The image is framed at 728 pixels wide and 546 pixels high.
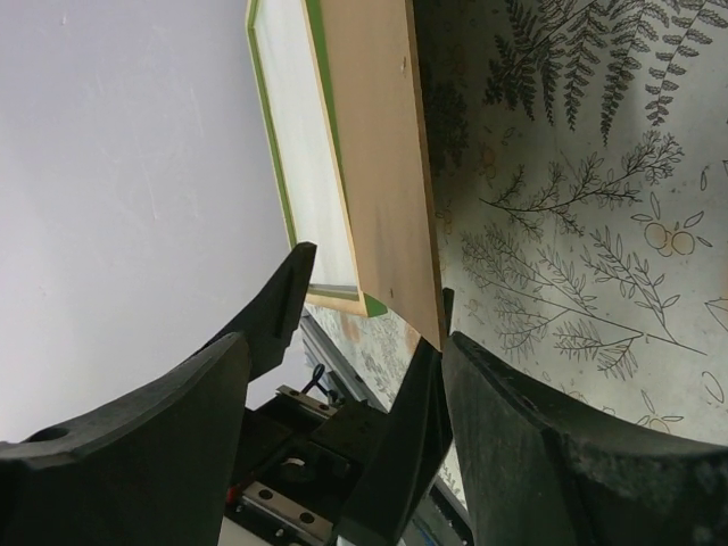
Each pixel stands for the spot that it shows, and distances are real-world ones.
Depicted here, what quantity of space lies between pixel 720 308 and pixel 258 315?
0.186 meters

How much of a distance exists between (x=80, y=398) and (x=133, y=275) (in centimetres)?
23.5

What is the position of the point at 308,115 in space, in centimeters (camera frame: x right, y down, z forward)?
(-6.5, -18.3, 57.3)

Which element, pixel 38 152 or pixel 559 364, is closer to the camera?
pixel 559 364

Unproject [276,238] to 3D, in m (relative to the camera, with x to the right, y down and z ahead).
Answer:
(-0.156, -0.062, 0.874)

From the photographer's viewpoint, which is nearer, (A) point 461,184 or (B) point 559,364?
(B) point 559,364

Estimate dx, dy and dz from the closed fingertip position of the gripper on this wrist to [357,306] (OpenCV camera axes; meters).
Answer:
(-0.001, 0.013, 0.329)

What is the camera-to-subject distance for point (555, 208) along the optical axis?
0.222 meters

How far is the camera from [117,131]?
0.747 metres

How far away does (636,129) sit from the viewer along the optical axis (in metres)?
0.176

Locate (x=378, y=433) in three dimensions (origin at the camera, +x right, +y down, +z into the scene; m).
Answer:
(0.007, 0.083, 0.253)

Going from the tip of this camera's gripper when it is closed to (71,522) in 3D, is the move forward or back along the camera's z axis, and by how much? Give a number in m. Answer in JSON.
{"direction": "back", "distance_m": 0.094}

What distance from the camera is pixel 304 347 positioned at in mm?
949

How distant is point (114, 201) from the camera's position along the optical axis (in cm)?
76.8

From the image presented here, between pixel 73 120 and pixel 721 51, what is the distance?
0.809 meters

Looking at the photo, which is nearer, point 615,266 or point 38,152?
point 615,266

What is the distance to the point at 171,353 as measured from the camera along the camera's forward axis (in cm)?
85.6

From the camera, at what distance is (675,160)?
0.541 feet

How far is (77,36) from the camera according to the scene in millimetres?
701

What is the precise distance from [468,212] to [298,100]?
0.386 metres

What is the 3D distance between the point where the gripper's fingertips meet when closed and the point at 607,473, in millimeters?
101

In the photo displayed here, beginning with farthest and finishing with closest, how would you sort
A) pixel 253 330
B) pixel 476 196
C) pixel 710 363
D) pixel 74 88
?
1. pixel 74 88
2. pixel 476 196
3. pixel 253 330
4. pixel 710 363

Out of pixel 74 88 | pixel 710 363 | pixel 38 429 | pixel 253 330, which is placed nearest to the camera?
pixel 710 363

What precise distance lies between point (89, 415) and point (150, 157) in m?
0.779

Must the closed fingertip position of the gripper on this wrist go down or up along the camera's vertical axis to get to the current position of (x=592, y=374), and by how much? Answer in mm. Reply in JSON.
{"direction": "down", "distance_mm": 26}

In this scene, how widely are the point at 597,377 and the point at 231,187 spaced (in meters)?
0.716

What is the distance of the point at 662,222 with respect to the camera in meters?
0.174
